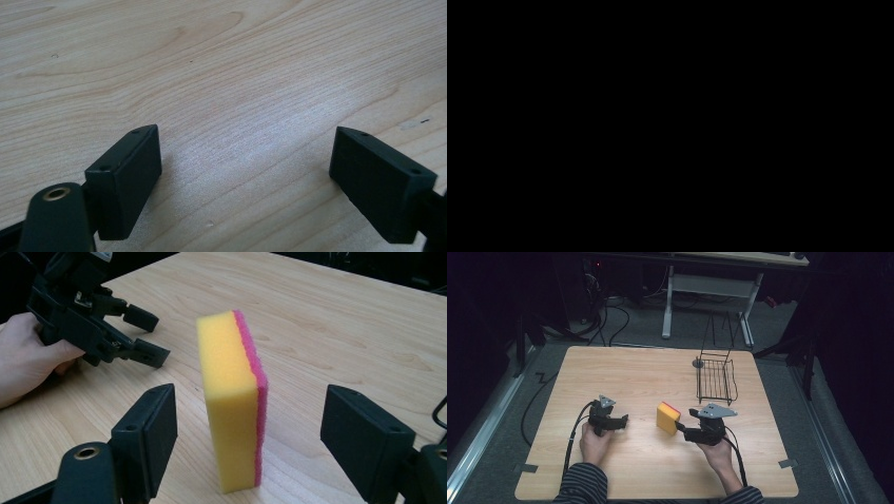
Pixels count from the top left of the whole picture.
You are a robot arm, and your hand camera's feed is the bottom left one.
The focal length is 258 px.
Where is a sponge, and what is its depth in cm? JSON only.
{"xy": [232, 394], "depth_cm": 11.4}
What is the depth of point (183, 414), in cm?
24.7
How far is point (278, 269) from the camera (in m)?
0.46
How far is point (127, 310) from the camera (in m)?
0.32
